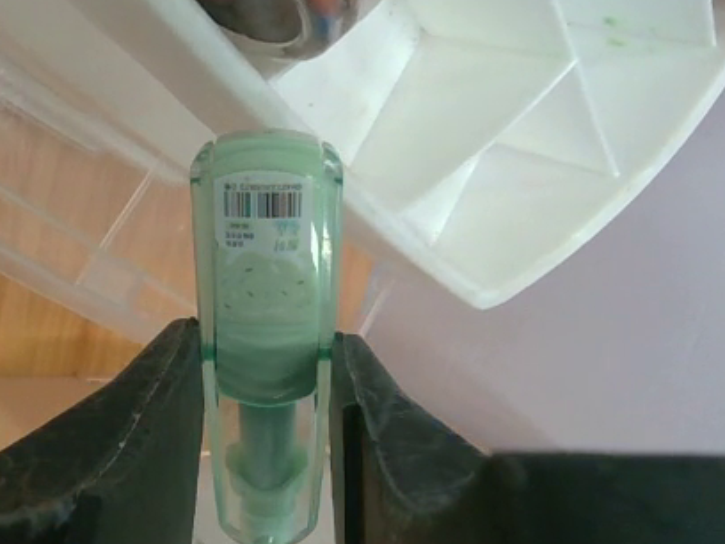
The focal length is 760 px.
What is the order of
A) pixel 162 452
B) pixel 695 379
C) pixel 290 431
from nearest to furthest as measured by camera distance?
pixel 162 452
pixel 290 431
pixel 695 379

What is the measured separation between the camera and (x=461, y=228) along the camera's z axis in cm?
25.6

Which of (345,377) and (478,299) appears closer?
(345,377)

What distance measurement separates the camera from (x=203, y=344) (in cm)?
13.4

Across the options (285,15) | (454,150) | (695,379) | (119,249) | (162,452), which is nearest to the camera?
(162,452)

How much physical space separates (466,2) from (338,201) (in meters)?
0.085

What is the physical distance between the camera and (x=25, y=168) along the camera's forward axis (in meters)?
0.348

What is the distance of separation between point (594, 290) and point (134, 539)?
480 mm

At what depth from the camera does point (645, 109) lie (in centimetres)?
24.4

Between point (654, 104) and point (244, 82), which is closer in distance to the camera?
point (244, 82)

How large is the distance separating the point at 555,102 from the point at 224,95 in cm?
11.0

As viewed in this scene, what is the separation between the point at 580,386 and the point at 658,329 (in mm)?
64

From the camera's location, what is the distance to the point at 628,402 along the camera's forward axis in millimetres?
513

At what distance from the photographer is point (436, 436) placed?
9.3cm

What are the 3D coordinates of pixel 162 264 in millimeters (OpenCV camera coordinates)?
(-117, -5, 437)

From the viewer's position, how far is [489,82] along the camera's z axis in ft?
0.649

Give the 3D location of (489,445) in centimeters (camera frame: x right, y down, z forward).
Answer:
(9.1, 12.5, 56.5)

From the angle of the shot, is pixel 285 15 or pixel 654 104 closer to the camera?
pixel 285 15

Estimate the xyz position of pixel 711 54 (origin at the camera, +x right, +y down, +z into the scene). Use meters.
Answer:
(0.107, -0.067, 0.242)

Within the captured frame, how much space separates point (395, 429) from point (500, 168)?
17.7cm

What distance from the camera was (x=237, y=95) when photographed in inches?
5.54

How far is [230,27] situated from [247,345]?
0.186ft

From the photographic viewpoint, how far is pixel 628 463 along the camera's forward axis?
0.117 ft
